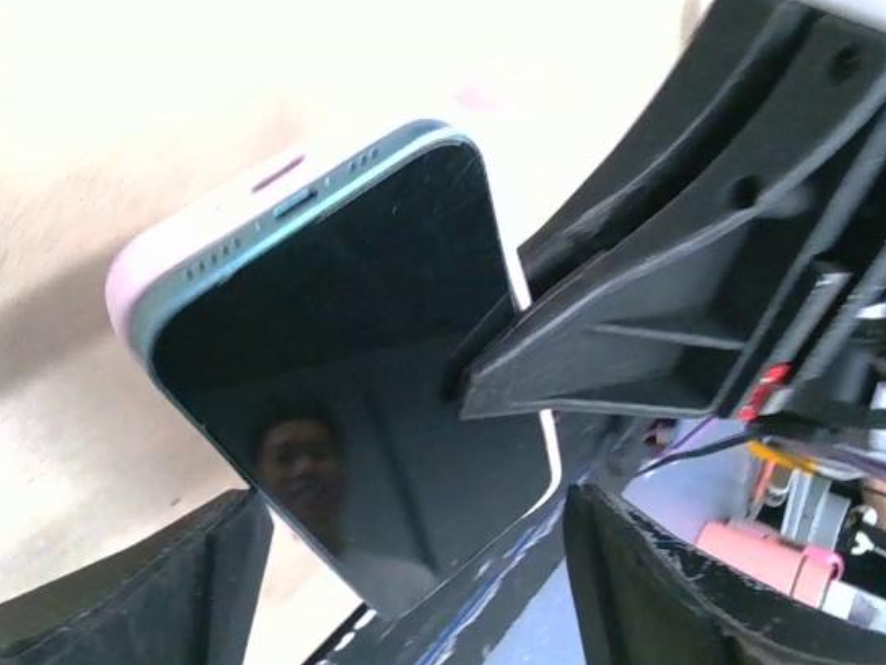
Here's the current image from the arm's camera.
For alignment with the phone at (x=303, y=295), the direction of travel is left.
Measured along the approach axis, the fingertips are short of the phone by 1.2cm.
